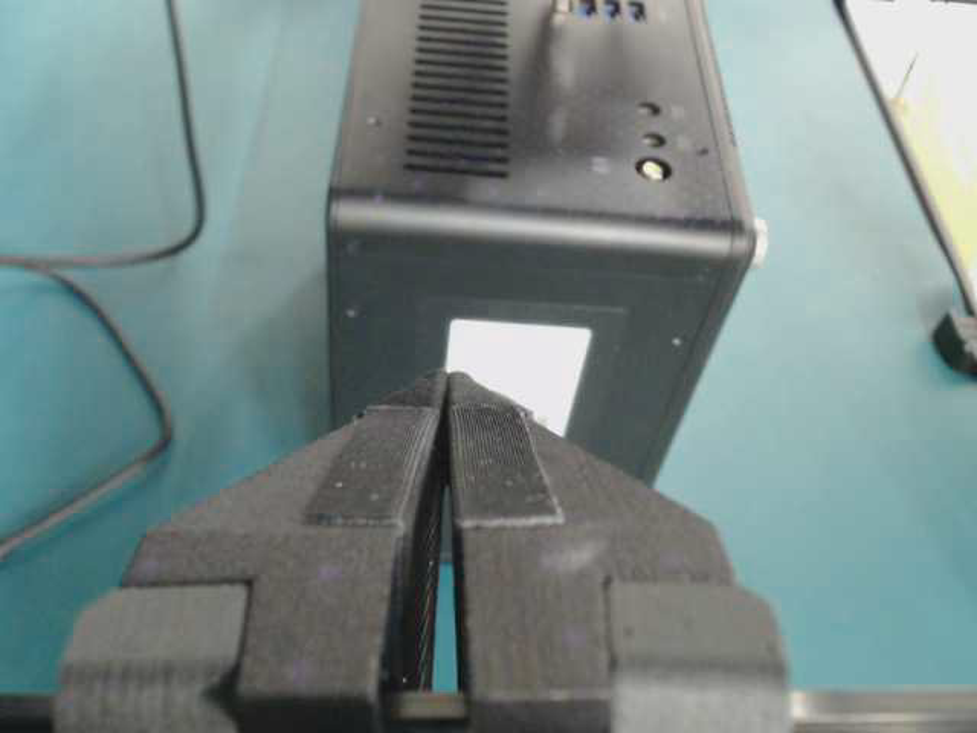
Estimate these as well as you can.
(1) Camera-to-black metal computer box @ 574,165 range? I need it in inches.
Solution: 11in
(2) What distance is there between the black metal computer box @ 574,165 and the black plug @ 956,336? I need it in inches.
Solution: 13in
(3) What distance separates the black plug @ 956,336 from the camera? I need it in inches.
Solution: 20in
